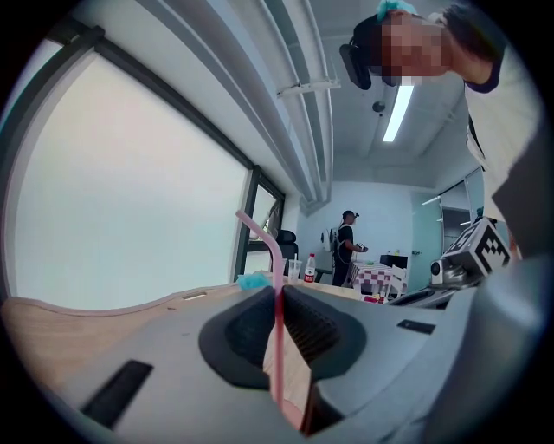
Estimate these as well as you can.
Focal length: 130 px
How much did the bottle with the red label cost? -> The photo can't show what the bottle cost, so I can't tell.
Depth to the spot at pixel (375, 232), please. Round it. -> 2.3 m
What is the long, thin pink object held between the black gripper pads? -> It is a drinking straw.
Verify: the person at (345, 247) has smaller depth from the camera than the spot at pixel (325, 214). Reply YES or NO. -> YES
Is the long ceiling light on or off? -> The ceiling light is on.
